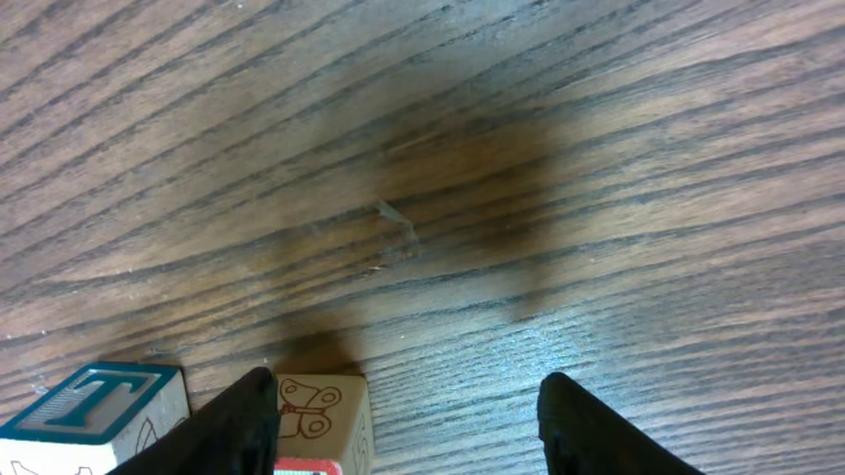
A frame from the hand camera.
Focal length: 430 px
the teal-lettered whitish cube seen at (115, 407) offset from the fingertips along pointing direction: 0.9 centimeters
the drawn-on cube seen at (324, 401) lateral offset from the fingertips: 2.5 centimeters left
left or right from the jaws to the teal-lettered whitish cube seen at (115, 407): left
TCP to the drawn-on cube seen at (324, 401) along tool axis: 1.2 centimeters
